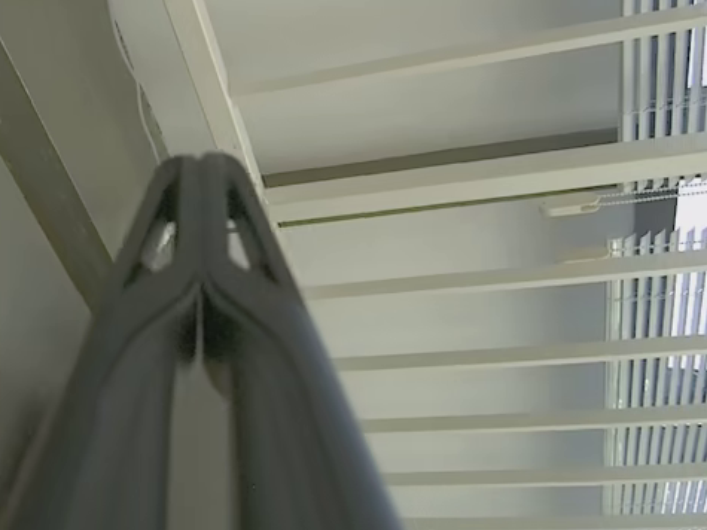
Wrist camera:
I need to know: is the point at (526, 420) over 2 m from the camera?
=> No.
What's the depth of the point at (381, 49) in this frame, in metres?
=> Approx. 1.131 m.
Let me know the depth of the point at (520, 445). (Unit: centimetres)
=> Approx. 150.6 cm.
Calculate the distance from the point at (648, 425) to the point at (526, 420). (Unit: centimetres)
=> Approx. 18.6 cm.
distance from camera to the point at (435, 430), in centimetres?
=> Approx. 142.7 cm.
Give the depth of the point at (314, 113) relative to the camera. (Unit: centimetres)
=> Approx. 117.3 cm.
